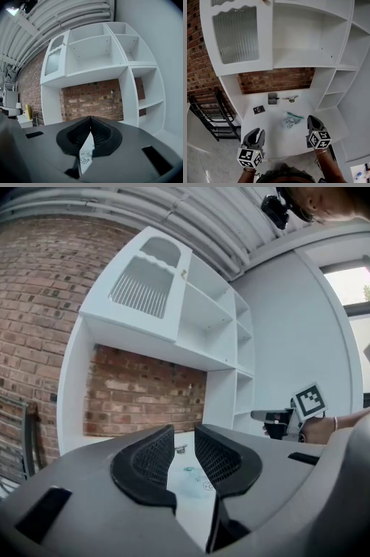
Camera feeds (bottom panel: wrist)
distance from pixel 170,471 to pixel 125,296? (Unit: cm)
66.1 centimetres

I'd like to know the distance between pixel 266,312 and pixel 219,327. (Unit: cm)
61.8 centimetres

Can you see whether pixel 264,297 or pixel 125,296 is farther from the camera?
pixel 264,297

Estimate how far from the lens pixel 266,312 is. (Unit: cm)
83.8 centimetres

